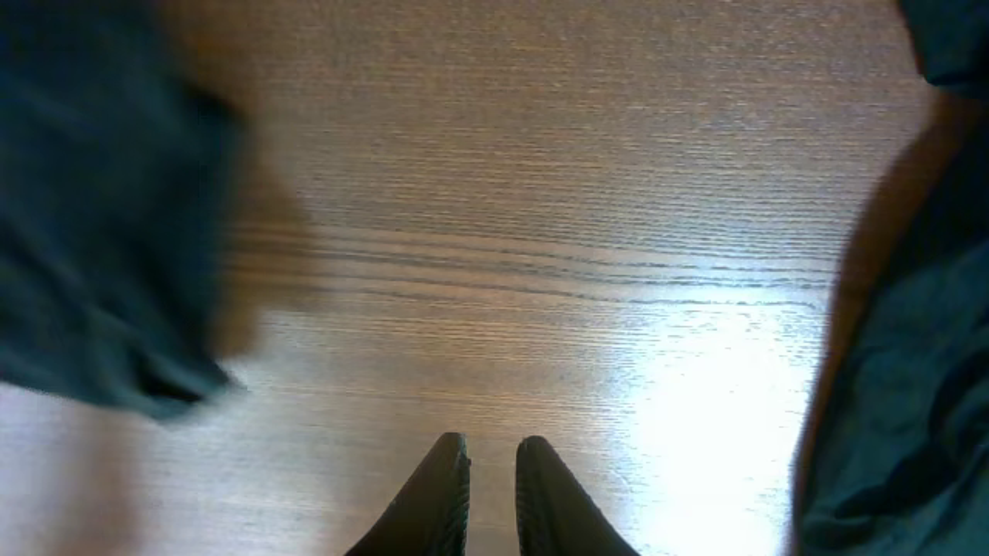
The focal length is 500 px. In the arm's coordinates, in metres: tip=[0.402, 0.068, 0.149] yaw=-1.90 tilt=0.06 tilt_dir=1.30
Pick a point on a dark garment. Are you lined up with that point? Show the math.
Dark garment: pixel (115, 136)
Going straight down, the gripper lands at: (511, 210)
Error right in the image ≈ -0.189 m
Error up in the image ≈ 0.031 m
Image right, in the arm's axes = (cos(yaw), sin(yaw)) = (cos(-1.90), sin(-1.90)) = (-0.323, -0.946)
Image up, in the arm's axes = (-sin(yaw), cos(yaw)) = (0.946, -0.323)
Move = error right × image right + error up × image up = -0.189 × (-0.323, -0.946) + 0.031 × (0.946, -0.323) = (0.090, 0.169) m
Goal = tip + move = (0.402, 0.068) + (0.090, 0.169) = (0.492, 0.237) m
Length of the move = √(0.090² + 0.169²) = 0.191 m
Lined up (within 0.02 m)? 0.191 ≥ 0.02, so no
